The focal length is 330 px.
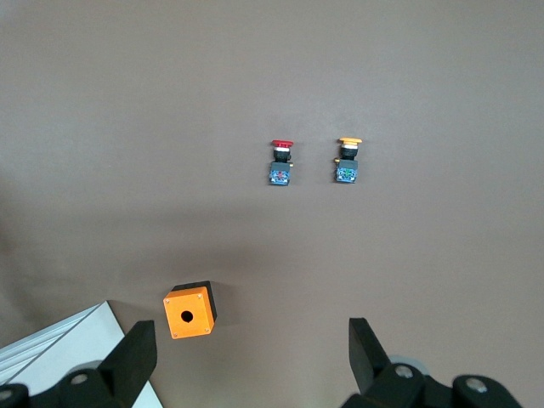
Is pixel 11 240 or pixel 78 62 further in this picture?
pixel 11 240

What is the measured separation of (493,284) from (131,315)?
707 mm

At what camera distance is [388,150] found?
1.941 feet

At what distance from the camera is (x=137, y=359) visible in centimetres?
12.9

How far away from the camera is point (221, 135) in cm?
59.5

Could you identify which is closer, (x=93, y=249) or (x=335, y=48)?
(x=335, y=48)

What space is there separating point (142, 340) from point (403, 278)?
583 millimetres

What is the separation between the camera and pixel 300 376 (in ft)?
2.17

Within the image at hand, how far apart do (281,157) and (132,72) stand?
1.010ft

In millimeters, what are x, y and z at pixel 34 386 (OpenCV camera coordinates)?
(-312, 236, 425)

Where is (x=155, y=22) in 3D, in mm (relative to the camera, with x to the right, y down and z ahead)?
(-206, -319, 570)

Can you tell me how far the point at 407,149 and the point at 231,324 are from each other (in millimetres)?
470

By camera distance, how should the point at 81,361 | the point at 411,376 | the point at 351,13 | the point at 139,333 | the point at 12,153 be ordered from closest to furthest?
the point at 411,376, the point at 139,333, the point at 81,361, the point at 351,13, the point at 12,153

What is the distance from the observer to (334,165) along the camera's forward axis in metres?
0.60

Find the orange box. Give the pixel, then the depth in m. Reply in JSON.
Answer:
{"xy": [189, 310], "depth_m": 0.579}

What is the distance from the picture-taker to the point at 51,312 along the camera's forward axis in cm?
65.2

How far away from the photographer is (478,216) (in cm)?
60.5

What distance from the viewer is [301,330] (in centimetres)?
64.7
